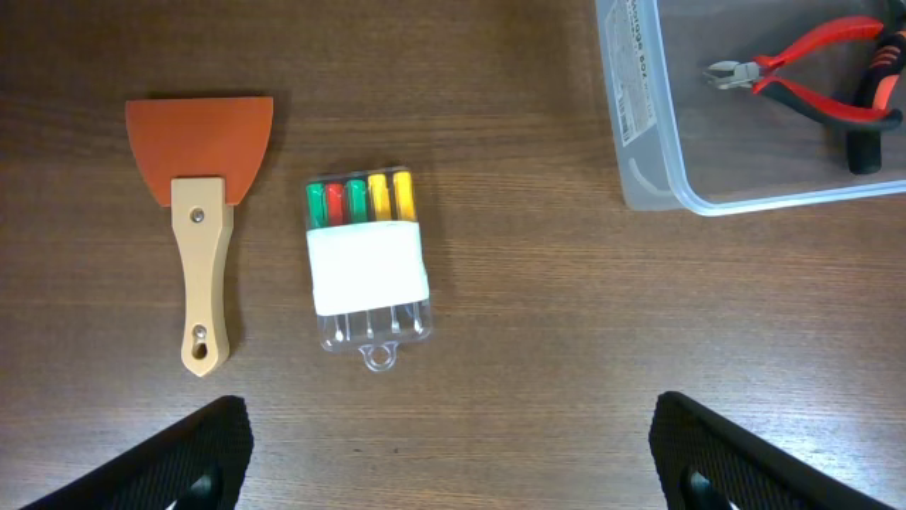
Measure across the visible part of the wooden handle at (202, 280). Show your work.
Real span ≈ 12.7 cm
Edges: (202, 179), (202, 376)
Span in the image = 376 − 179 = 197 px
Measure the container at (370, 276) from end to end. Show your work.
Real span ≈ 13.4 cm
Edges: (355, 173), (382, 372)
Span in the image = √((382 − 355)² + (372 − 173)²) = 201 px
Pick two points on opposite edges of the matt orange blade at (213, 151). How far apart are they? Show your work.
Real span ≈ 8.7 cm
Edges: (134, 153), (266, 150)
Span in the image = √((266 − 134)² + (153 − 150)²) = 132 px
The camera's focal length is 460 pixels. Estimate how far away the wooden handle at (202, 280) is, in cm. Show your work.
Distance = focal length × real span ÷ span in the image = 460 × 12.7 ÷ 197 = 29.7 cm
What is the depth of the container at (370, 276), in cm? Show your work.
Distance = focal length × real span ÷ span in the image = 460 × 13.4 ÷ 201 = 30.7 cm
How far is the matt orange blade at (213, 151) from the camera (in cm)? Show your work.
Distance = focal length × real span ÷ span in the image = 460 × 8.7 ÷ 132 = 30.3 cm
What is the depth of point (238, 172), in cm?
29.8
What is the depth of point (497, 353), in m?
0.310
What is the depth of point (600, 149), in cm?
30.9
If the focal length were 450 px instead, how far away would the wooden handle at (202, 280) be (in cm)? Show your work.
Distance = focal length × real span ÷ span in the image = 450 × 12.7 ÷ 197 = 29.0 cm
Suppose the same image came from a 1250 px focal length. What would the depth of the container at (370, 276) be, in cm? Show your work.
Distance = focal length × real span ÷ span in the image = 1250 × 13.4 ÷ 201 = 83.3 cm
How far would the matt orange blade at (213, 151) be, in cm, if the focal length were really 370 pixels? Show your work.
Distance = focal length × real span ÷ span in the image = 370 × 8.7 ÷ 132 = 24.4 cm
